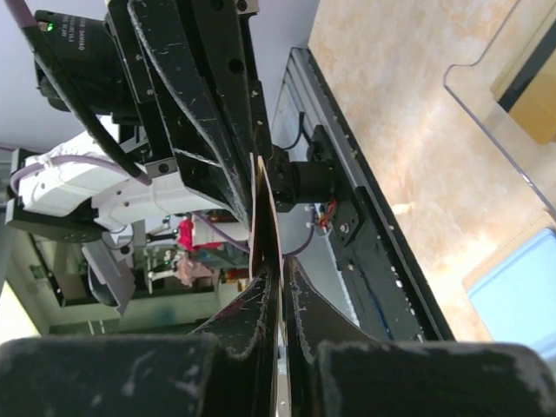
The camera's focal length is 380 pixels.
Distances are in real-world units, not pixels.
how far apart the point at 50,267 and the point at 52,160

About 5335 millimeters

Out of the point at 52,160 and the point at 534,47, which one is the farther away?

The point at 52,160

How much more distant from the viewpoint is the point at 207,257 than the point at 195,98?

About 3263 millimeters

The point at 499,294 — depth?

About 281 millimeters

